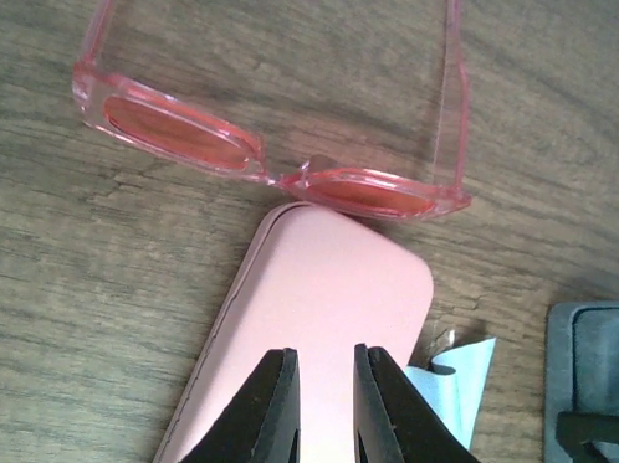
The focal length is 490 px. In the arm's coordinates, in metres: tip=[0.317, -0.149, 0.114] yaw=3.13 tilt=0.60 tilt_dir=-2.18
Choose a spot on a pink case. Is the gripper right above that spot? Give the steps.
Pink case: pixel (323, 287)
Spot straight below the gripper: (247, 313)
Gap right in the image ≈ 0.027 m
Gap up in the image ≈ 0.007 m
Image right, in the arm's axes = (cos(yaw), sin(yaw)) = (cos(3.13), sin(3.13)) = (-1.000, 0.012)
Image up, in the arm's axes = (-sin(yaw), cos(yaw)) = (-0.012, -1.000)
Move = gap right · image right + gap up · image up = 0.027 · (-1.000, 0.012) + 0.007 · (-0.012, -1.000) = (-0.027, -0.007) m
Goal = tip + move = (0.317, -0.149) + (-0.027, -0.007) = (0.290, -0.156) m
Distance to move = √((-0.027)² + (-0.007)²) = 0.028 m
Lined up (within 0.02 m)? 0.028 ≥ 0.02, so no
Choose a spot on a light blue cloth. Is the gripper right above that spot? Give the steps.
Light blue cloth: pixel (453, 384)
Spot straight below the gripper: (247, 313)
Gap right in the image ≈ 0.088 m
Gap up in the image ≈ -0.038 m
Image right, in the arm's axes = (cos(yaw), sin(yaw)) = (cos(3.13), sin(3.13)) = (-1.000, 0.012)
Image up, in the arm's axes = (-sin(yaw), cos(yaw)) = (-0.012, -1.000)
Move = gap right · image right + gap up · image up = 0.088 · (-1.000, 0.012) + (-0.038) · (-0.012, -1.000) = (-0.088, 0.039) m
Goal = tip + move = (0.317, -0.149) + (-0.088, 0.039) = (0.229, -0.110) m
Distance to move = √((-0.088)² + 0.039²) = 0.096 m
Lined up (within 0.02 m)? 0.096 ≥ 0.02, so no
